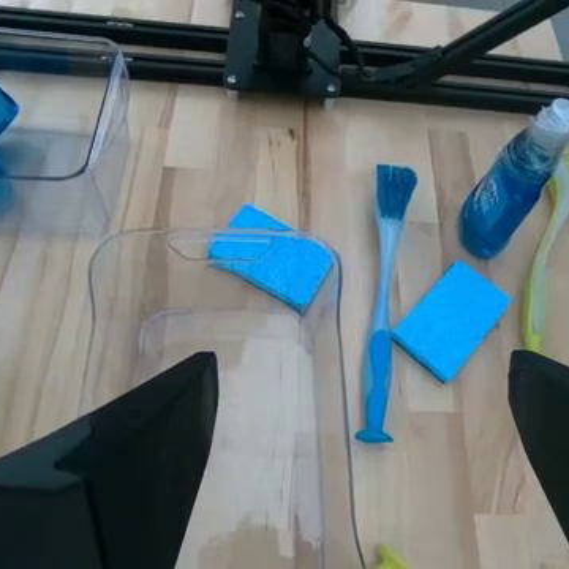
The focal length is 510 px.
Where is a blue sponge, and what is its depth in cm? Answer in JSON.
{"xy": [455, 313], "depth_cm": 45.4}
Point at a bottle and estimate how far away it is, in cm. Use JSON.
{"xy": [501, 199], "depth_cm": 43.8}
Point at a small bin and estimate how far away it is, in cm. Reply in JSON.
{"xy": [62, 144], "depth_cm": 50.6}
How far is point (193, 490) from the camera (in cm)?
9.2
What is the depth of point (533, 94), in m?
0.598
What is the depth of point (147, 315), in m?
0.435
